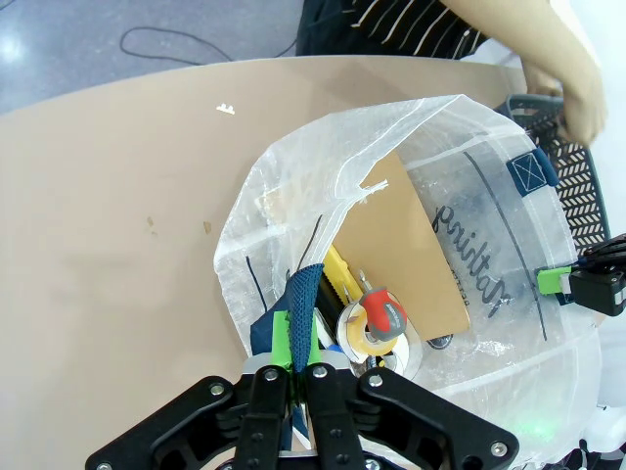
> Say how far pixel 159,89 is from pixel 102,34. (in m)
1.330 metres.
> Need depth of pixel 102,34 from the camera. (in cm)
112.0 centimetres.
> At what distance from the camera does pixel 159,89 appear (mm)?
346 millimetres.
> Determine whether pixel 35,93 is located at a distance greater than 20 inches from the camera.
Yes.
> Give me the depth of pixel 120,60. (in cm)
114.6 centimetres.
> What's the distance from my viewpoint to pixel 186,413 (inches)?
3.6 inches.
